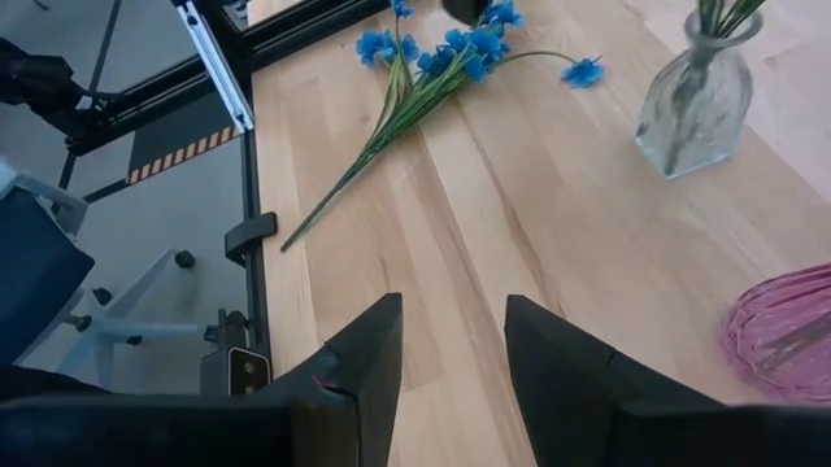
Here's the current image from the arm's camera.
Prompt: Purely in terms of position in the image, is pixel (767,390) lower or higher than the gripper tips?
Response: lower

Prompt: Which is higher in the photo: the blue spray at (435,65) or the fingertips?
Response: the blue spray at (435,65)

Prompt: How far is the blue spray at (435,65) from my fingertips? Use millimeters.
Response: 360 millimetres

